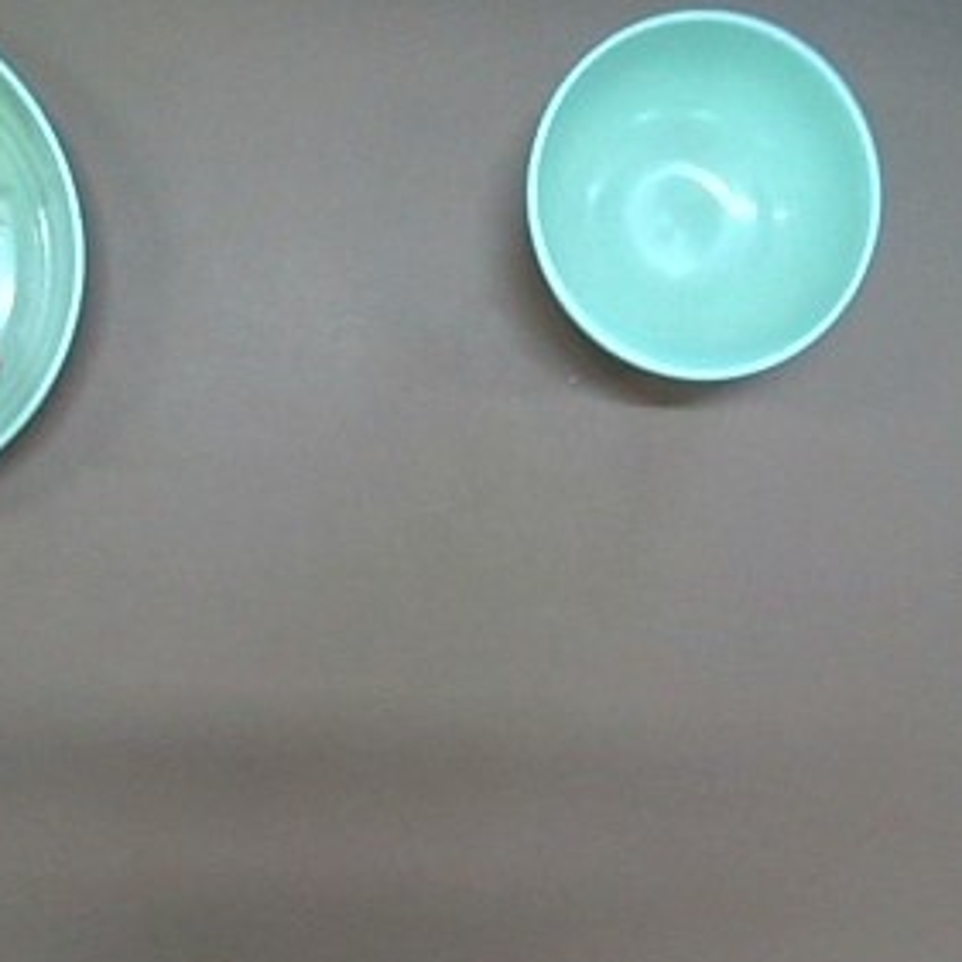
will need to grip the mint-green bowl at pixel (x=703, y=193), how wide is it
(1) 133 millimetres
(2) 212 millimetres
1
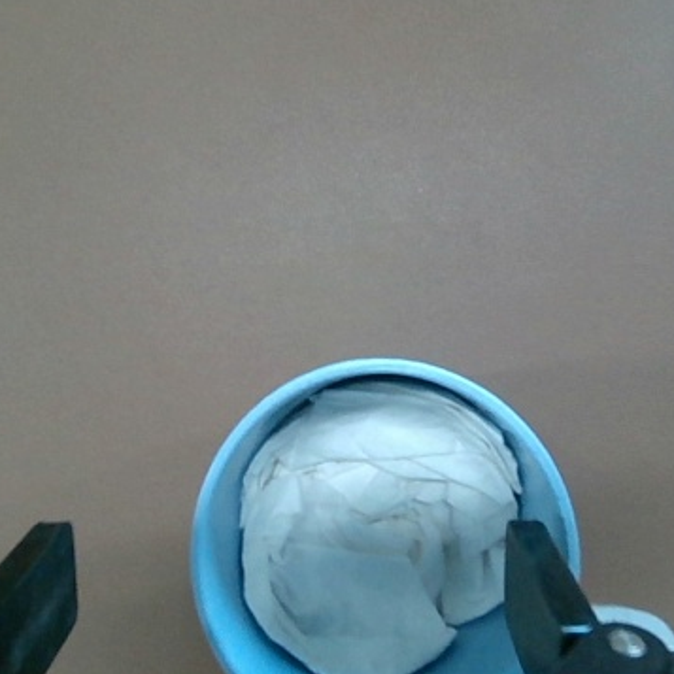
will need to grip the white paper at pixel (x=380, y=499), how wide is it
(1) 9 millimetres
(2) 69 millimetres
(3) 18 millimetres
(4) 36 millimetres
2
